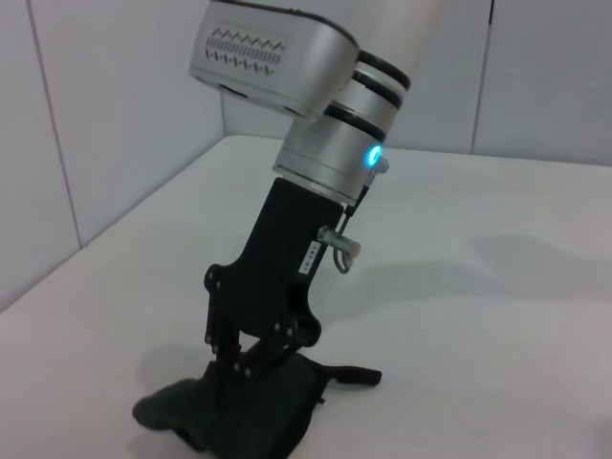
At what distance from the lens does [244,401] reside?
38.4cm

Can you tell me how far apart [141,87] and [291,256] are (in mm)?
431

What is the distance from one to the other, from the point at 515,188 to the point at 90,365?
22.56 inches

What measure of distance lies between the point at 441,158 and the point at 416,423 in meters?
0.54

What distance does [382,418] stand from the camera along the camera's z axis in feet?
1.39

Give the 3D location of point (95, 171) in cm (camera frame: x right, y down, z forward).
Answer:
(-22.1, -6.5, 63.4)

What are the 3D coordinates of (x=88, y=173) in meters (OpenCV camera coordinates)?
(-0.225, -0.062, 0.624)

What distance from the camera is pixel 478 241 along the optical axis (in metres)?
0.65

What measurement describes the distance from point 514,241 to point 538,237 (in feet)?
0.10

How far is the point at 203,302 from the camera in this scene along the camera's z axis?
547 mm

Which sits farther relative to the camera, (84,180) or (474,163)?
(474,163)

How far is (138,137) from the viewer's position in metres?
0.70

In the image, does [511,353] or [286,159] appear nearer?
[286,159]

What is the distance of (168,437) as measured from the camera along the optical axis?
1.337 ft

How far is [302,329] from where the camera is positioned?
14.08 inches

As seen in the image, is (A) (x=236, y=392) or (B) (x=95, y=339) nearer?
(A) (x=236, y=392)

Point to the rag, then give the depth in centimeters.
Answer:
(263, 421), 38.4 centimeters

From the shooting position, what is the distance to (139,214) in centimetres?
70.4
